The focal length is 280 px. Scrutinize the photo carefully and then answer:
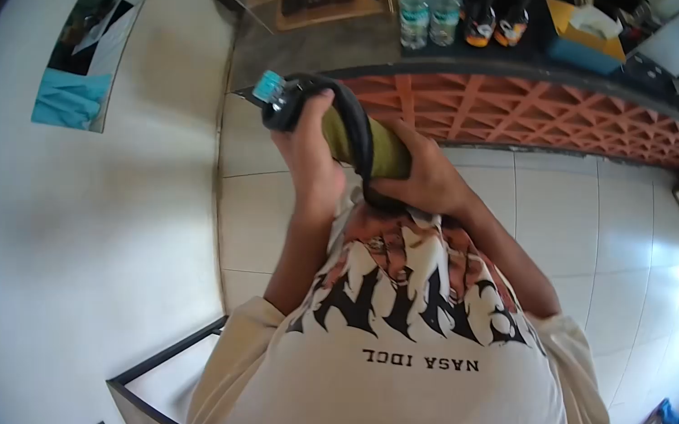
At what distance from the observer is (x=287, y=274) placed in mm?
342

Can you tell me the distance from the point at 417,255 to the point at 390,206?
0.11 metres

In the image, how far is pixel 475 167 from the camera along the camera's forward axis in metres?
1.43

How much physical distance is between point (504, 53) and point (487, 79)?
5.67 inches

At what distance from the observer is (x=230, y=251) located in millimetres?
1738

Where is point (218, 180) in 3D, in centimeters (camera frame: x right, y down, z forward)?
(-83.3, -22.3, 176.5)

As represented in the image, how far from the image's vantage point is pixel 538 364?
0.16 meters

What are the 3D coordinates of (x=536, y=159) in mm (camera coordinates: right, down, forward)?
(1106, -320, 1263)

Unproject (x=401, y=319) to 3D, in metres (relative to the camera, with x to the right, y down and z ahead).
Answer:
(0.046, 0.082, 0.196)

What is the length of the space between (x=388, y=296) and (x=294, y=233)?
0.15 m

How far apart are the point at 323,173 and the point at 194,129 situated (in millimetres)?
1310

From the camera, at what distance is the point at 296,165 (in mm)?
284

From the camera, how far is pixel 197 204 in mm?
1345

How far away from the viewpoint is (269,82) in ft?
0.83

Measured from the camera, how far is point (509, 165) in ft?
4.18

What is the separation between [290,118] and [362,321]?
20.0 cm

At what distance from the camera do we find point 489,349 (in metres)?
0.17
